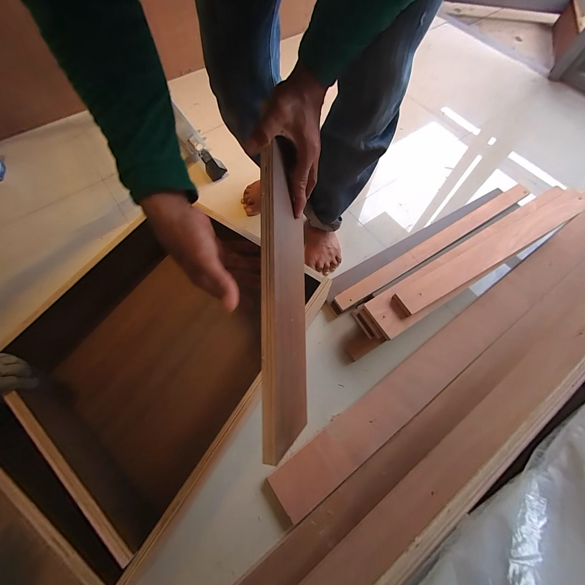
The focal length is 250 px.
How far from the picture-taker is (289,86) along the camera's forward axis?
0.323 meters

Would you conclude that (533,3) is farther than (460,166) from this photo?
No

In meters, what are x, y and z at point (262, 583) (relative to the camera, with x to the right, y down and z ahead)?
(-0.053, 0.523, 0.453)

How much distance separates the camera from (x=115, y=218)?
80.7 centimetres

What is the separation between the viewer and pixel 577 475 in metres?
0.256

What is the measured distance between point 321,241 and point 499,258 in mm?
450

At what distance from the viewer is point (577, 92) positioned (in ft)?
3.487

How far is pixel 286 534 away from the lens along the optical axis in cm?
50.0

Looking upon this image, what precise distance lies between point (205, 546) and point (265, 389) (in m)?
0.447

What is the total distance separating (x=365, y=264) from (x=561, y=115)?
4.118 ft

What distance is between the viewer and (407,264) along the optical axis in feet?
2.326

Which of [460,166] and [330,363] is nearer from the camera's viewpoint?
[330,363]

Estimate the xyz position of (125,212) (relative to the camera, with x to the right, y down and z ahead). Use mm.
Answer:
(-536, -257, 810)

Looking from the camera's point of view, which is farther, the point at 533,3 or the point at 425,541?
the point at 533,3

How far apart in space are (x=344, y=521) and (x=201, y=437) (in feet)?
1.085

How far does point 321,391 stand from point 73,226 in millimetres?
929

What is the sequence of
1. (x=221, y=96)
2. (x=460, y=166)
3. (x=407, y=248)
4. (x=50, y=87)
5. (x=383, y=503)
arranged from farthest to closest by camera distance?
1. (x=460, y=166)
2. (x=50, y=87)
3. (x=407, y=248)
4. (x=221, y=96)
5. (x=383, y=503)

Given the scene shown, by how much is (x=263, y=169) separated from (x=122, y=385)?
586 millimetres

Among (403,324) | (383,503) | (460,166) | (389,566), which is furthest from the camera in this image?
(460,166)

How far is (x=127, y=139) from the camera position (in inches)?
10.18

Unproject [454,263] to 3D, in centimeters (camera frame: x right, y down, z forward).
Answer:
(40.1, -7.3, 62.3)

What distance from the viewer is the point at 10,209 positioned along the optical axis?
0.828 metres

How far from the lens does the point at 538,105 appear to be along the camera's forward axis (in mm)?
1141
